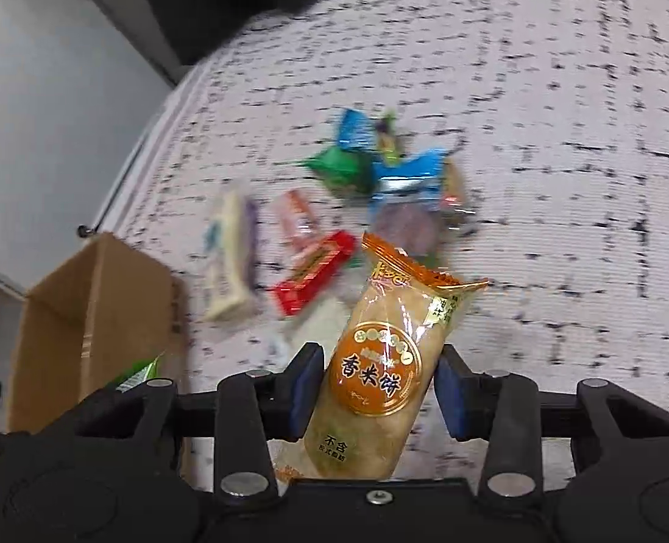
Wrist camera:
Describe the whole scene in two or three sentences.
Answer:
A black gripper with blue-padded fingers is at the bottom of the view, with a clear and orange snack packet between its fingers. Behind it, assorted colourful wrapped snacks lie on a white cloth with dark broken lines. An open brown cardboard box stands on the left with something green in it or beside it.
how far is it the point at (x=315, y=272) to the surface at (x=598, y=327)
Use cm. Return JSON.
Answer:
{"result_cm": 18.4}
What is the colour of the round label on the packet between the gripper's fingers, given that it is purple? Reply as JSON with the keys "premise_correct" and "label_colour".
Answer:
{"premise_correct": false, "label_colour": "orange"}
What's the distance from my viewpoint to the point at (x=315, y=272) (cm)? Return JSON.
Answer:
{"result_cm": 31.1}
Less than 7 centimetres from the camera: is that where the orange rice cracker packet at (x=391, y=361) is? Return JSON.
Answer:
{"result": false}
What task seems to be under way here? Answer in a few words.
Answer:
Picking up wrapped snacks
